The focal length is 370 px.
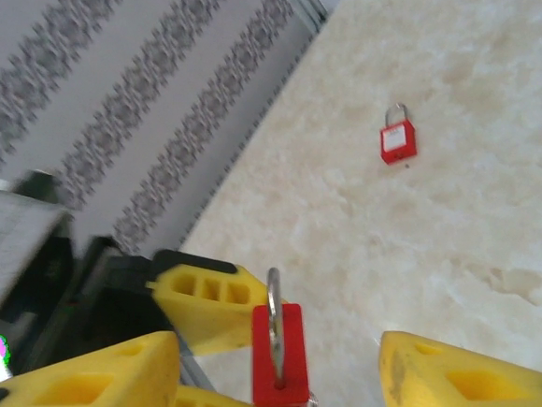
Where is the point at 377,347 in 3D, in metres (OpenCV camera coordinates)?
(0.106, 0.142, 0.357)

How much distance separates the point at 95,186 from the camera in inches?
26.11

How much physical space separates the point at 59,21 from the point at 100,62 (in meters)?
0.077

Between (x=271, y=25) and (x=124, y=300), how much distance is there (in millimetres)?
757

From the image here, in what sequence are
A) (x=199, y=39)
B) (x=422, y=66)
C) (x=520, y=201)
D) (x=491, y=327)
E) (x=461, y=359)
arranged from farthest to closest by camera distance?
(x=199, y=39)
(x=422, y=66)
(x=520, y=201)
(x=491, y=327)
(x=461, y=359)

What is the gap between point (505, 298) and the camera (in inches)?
12.02

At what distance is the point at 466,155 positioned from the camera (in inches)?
15.57

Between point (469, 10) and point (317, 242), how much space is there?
380 millimetres

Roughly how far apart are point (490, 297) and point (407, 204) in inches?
5.29

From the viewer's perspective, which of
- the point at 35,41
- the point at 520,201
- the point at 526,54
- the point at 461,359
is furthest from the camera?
the point at 35,41

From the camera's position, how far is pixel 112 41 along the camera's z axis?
62.6 cm

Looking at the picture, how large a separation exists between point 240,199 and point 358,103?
0.827ft

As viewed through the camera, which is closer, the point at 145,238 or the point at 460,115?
the point at 460,115

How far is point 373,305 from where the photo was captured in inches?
15.08

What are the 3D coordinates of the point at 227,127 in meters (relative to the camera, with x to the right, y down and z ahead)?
(-0.092, -0.160, 0.783)

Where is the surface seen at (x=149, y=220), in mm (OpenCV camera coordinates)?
(-240, 34, 734)

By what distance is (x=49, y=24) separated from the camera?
573mm

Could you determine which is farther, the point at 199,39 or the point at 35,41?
the point at 199,39

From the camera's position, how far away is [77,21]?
59.1cm

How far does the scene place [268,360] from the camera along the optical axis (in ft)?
0.449

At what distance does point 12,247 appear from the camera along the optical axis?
9.7cm

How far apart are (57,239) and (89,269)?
56 mm

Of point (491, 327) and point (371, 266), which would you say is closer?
point (491, 327)
